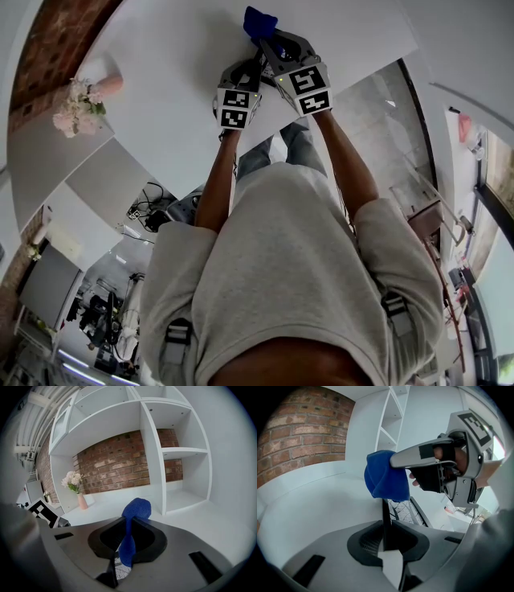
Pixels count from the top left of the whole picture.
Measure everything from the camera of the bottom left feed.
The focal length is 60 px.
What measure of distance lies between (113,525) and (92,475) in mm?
625

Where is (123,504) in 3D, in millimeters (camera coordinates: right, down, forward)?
(-40, 114, 400)

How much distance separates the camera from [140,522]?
8.0cm

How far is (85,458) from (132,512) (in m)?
0.71

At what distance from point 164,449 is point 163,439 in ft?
1.32

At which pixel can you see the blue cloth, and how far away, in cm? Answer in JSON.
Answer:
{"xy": [136, 509], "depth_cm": 10.8}

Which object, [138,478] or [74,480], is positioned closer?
[74,480]

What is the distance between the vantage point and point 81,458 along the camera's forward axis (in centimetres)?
52.3

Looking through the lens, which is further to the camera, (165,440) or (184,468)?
(165,440)

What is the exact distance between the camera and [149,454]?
28.3 cm

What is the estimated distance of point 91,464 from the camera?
0.53m

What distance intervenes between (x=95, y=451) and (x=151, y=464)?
0.53m

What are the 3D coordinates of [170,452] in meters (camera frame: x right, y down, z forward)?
(0.153, -0.126, 0.182)

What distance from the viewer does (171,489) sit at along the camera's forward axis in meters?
0.41

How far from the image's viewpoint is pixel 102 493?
0.50m

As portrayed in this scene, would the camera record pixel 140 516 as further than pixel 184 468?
No

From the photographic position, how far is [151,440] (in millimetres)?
200

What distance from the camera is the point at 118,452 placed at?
474 millimetres
